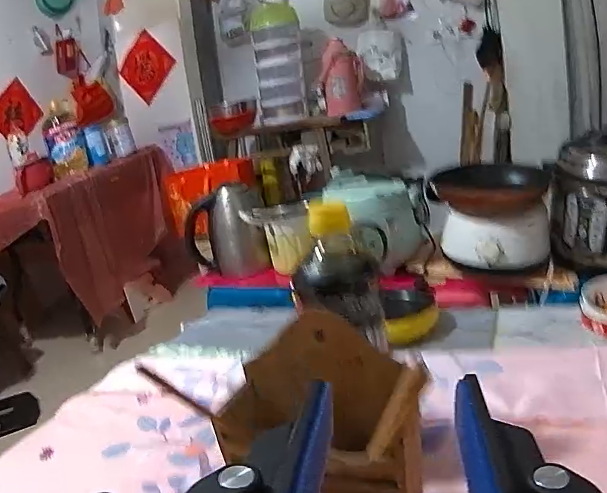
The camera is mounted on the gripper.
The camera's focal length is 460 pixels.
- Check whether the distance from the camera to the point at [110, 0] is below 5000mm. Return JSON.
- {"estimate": true}
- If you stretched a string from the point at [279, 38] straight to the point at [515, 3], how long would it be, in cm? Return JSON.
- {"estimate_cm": 113.1}
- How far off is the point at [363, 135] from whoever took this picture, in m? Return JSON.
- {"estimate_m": 2.142}
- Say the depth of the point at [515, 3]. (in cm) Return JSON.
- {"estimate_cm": 175.7}
